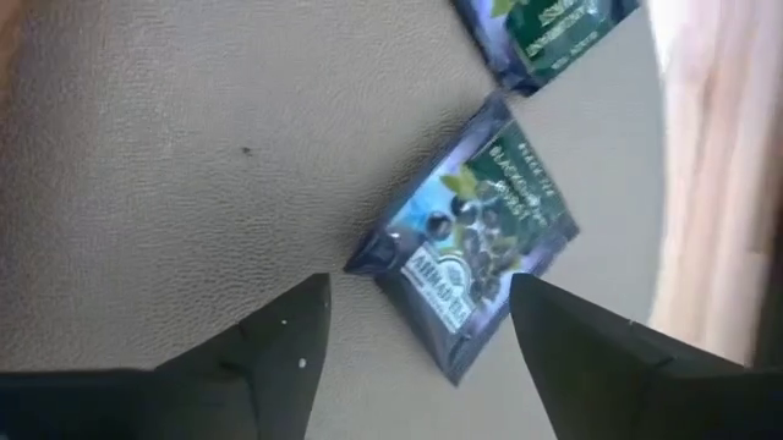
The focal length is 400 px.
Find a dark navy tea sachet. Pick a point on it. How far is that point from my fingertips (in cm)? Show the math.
Where the fingertips would meet: at (427, 290), depth ≈ 10.9 cm
Dark navy tea sachet: at (480, 226), depth ≈ 12.6 cm
Ahead = object depth - fingertip depth = 12.6 - 10.9 = 1.7 cm
Right of the fingertips ≈ 1.9 cm
Down from the fingertips ≈ -1.7 cm
Distance = √(ahead² + right² + down²) = √(1.7² + 1.9² + (-1.7)²) = 3.1 cm
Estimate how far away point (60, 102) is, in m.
0.094
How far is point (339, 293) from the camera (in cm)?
12.2
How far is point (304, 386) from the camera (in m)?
0.082
